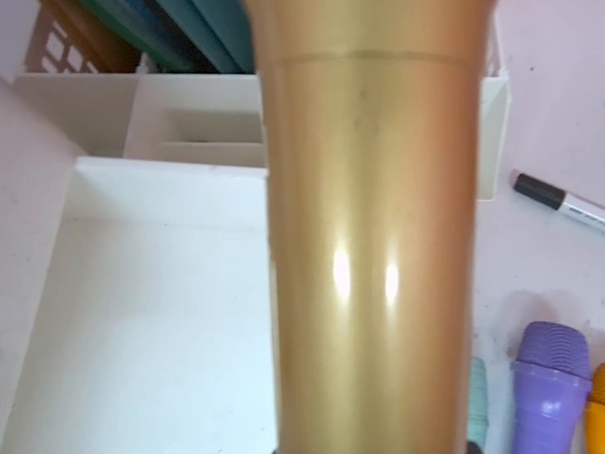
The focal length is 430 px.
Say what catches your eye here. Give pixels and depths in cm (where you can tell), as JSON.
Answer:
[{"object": "gold microphone", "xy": [371, 244]}, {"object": "open drawer", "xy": [146, 349], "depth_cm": 22.1}]

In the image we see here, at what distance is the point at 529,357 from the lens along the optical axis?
0.258 metres

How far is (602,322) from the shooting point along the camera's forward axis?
290 millimetres

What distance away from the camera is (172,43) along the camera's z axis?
0.299 m

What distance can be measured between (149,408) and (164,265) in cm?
6.7

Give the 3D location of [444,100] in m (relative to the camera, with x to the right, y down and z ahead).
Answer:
(0.019, -0.015, 0.054)

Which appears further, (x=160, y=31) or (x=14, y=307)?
(x=160, y=31)

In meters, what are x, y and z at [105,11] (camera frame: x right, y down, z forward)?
(-0.115, -0.120, 0.277)

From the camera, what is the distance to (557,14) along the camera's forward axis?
0.382 metres

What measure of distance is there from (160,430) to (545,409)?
217 millimetres

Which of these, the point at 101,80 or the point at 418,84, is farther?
the point at 101,80

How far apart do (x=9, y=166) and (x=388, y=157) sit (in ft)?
0.544

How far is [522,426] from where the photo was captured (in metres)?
0.252

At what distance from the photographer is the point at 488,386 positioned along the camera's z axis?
28.9cm

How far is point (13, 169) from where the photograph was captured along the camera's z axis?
17.4 cm

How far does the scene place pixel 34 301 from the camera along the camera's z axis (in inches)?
7.30

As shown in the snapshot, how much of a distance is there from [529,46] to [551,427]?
1.020 feet

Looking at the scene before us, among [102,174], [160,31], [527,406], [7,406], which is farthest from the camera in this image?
[160,31]
